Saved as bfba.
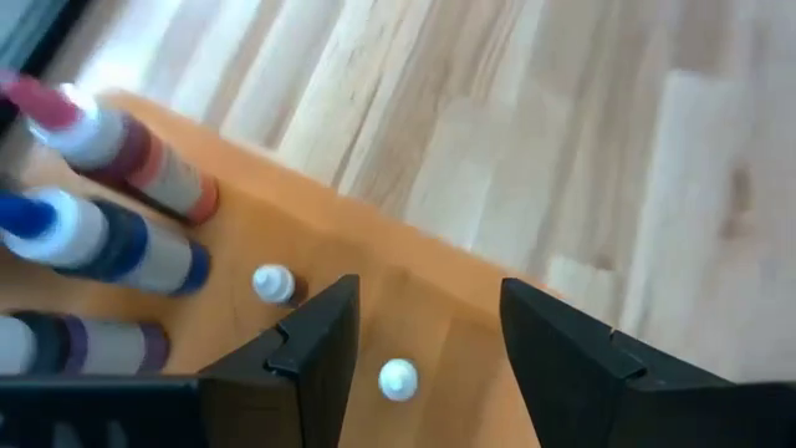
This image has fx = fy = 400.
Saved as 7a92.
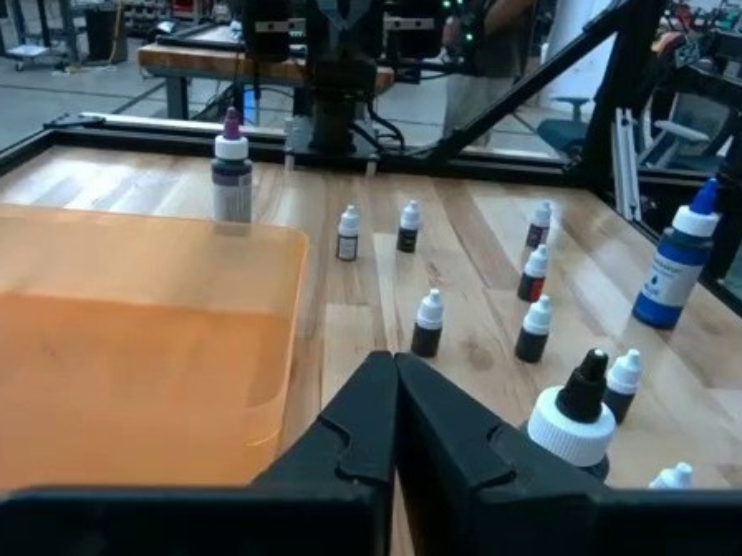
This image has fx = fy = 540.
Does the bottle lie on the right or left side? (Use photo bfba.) Left
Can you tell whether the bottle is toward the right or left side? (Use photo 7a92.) Right
